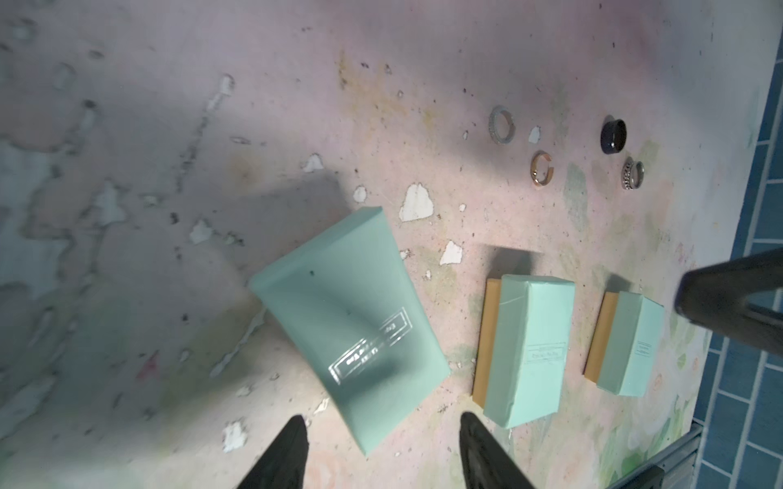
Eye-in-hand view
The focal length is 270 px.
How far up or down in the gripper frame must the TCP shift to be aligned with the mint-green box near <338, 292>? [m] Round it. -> up: 0.04
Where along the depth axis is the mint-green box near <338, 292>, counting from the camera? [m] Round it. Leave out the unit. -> 0.09
